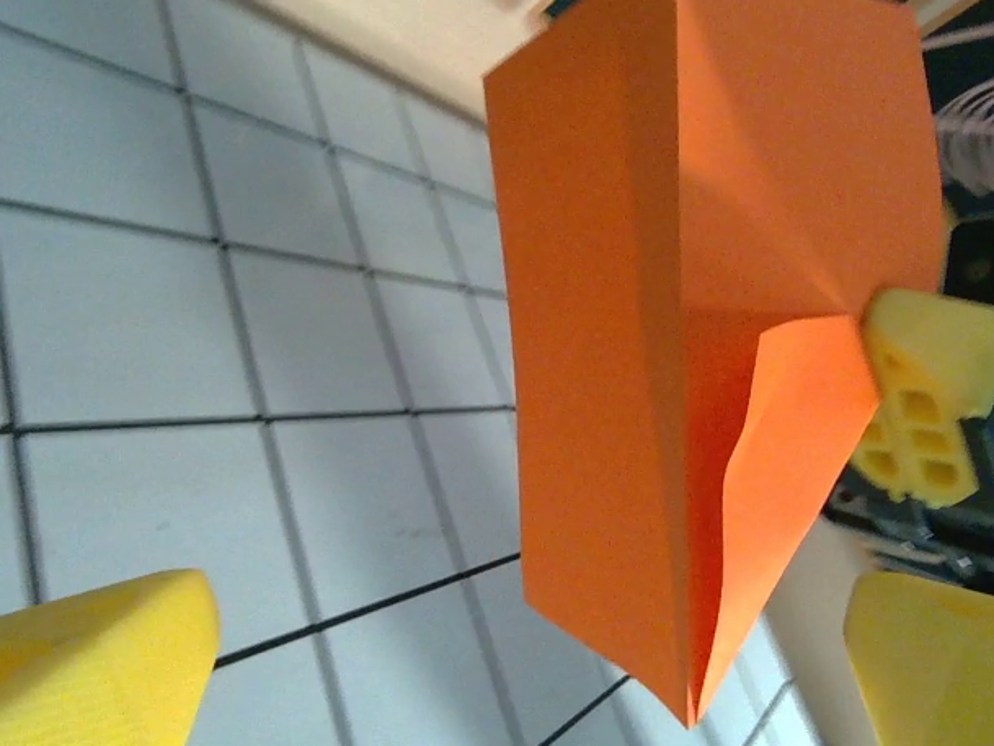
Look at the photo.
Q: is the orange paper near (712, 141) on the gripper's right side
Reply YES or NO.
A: YES.
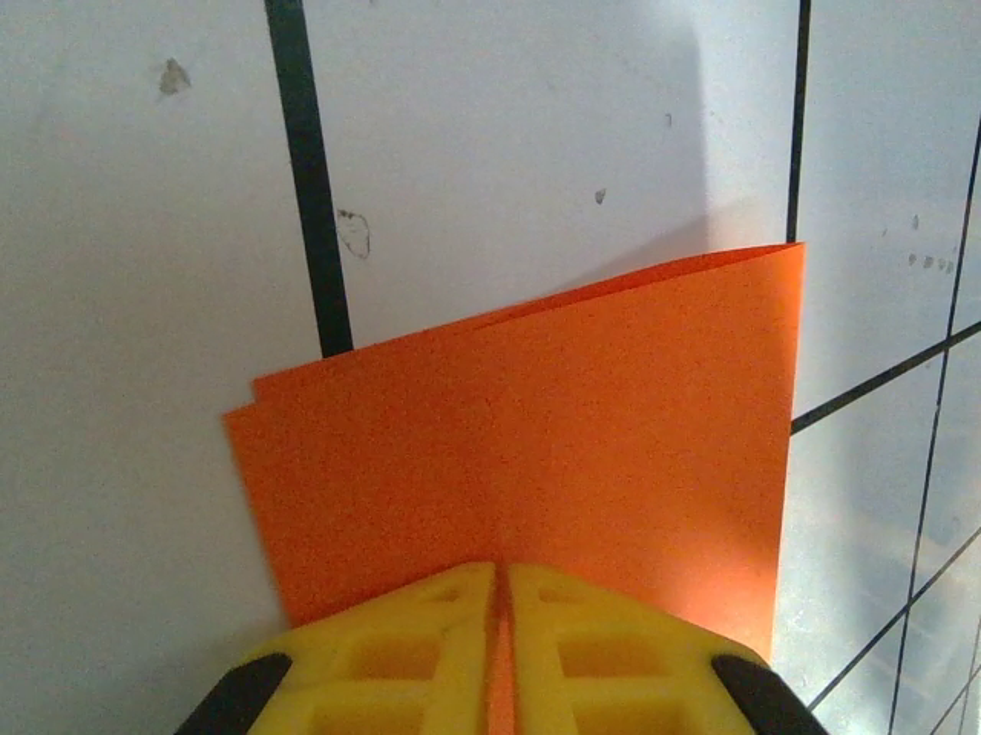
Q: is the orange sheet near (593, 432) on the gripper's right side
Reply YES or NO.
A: YES.
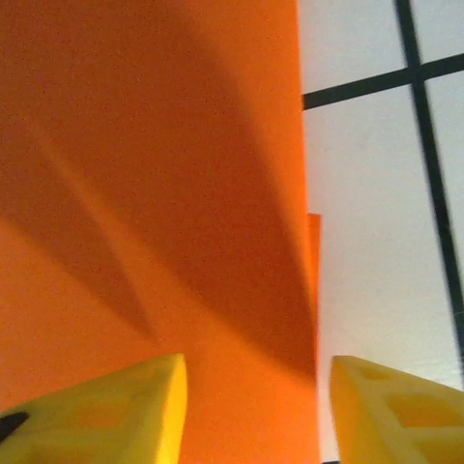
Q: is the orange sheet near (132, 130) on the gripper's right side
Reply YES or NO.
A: NO.
